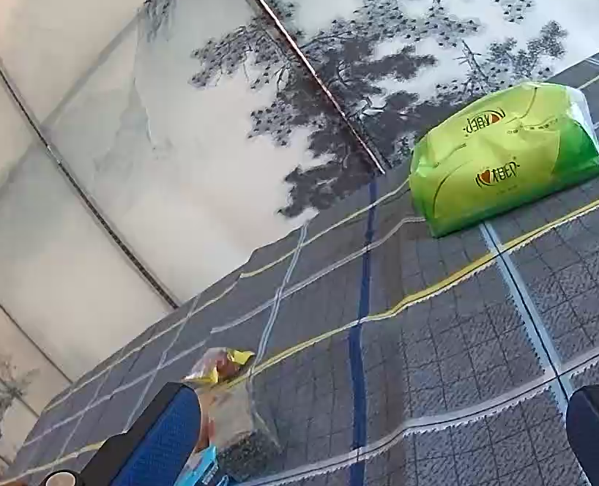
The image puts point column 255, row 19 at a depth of 24.3 inches.
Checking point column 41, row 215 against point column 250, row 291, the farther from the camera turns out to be point column 41, row 215.
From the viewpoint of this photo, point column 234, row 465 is 9.4 inches away.
